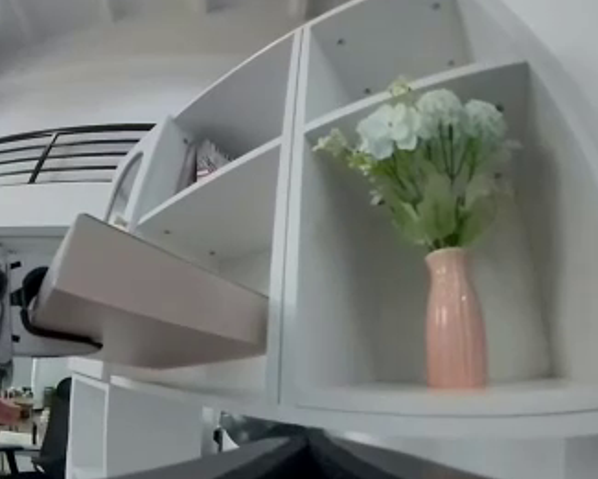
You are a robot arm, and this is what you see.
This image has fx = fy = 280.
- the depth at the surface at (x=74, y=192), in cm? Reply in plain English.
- Measured from the camera, the surface at (x=74, y=192) is 234 cm away.
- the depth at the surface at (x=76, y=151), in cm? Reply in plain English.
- Measured from the camera, the surface at (x=76, y=151) is 264 cm away.
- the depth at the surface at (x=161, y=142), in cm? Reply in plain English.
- Measured from the camera, the surface at (x=161, y=142) is 65 cm away.
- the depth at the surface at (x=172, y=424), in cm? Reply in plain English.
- Measured from the camera, the surface at (x=172, y=424) is 46 cm away.
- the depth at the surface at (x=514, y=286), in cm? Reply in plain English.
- Measured from the camera, the surface at (x=514, y=286) is 34 cm away.
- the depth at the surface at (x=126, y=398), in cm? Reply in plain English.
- Measured from the camera, the surface at (x=126, y=398) is 41 cm away.
